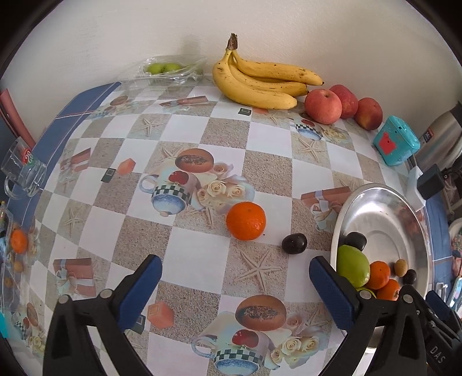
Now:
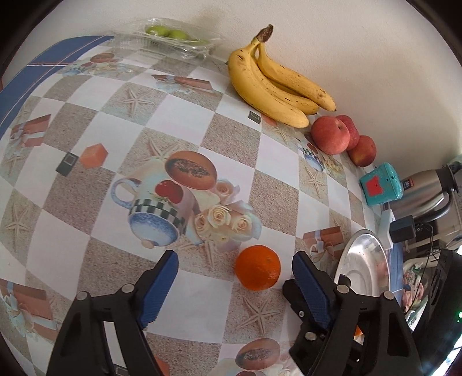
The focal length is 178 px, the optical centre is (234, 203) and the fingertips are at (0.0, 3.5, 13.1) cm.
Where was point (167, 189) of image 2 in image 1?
[177, 176]
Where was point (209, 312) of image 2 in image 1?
[209, 264]
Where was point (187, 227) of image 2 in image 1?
[192, 199]
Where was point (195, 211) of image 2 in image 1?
[197, 187]
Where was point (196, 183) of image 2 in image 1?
[198, 169]
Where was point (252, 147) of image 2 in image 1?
[242, 134]
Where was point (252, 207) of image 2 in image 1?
[245, 178]
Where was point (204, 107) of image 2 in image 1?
[200, 116]
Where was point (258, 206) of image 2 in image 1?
[251, 176]
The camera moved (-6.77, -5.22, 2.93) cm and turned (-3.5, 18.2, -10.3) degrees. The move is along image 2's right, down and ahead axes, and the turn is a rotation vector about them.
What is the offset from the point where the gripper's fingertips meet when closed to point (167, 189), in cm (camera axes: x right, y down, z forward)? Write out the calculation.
Same point in image 1: (177, 176)
Lens distortion: small
Without the rotation = (177, 176) rotated by (3.5, -18.2, 10.3) degrees = (112, 142)
Disparity in x = 112 - 167 = -55 px
Pixels from centre = 112 - 234 = -122 px
Depth = (focal length · move right - pixels from centre · move ahead) / disparity = (178 · (-6.77) - (-122) · 2.93) / (-55) = (-1205.06 - (-357.46)) / (-55) = -847.6 / (-55) = 15.4 cm
Right of the camera ≈ -6.2 cm
Down from the camera ≈ -1.3 cm
Offset = (right, down, depth) - fingertips = (-6.2, -1.3, 15.4) - (0.0, 3.5, 13.1) = (-6.2, -4.8, 2.3) cm
Between the fingers? no
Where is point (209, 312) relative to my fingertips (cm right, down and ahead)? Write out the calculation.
Same point in image 1: (209, 264)
Lens distortion: noticeable, but triangulation still works here
Without the rotation = (209, 264) rotated by (3.5, -18.2, 10.3) degrees = (137, 247)
Disparity in x = 137 - 209 = -72 px
Pixels from centre = 137 - 234 = -97 px
Depth = (focal length · move right - pixels from centre · move ahead) / disparity = (178 · (-6.77) - (-97) · 2.93) / (-72) = (-1205.06 - (-284.21)) / (-72) = -920.85 / (-72) = 12.8 cm
Right of the camera ≈ -2.1 cm
Down from the camera ≈ 9.1 cm
Offset = (right, down, depth) - fingertips = (-2.1, 9.1, 12.8) - (0.0, 3.5, 13.1) = (-2.1, 5.6, -0.3) cm
Between the fingers? no
